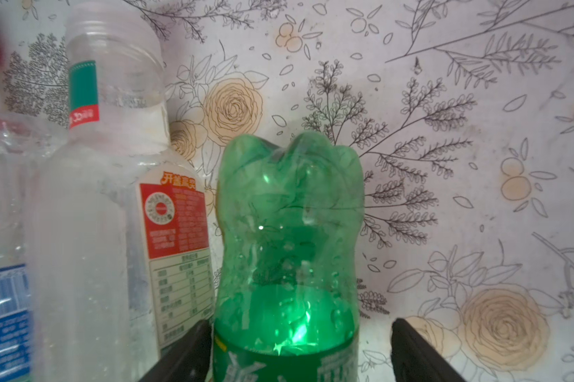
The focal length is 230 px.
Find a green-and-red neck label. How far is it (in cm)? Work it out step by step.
Pixel: (83, 87)
Endpoints: (80, 62), (84, 122)
Apparent size = √((84 - 80)² + (122 - 62)²) = 60 px
Actual size ≈ 2.7 cm
Depth = focal length × actual size / apparent size = 230 × 2.7 / 60 = 10.3 cm
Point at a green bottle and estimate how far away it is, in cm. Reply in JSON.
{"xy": [290, 378], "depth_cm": 7.2}
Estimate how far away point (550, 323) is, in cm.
11.1
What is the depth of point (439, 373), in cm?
6.6
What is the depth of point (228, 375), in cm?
7.4
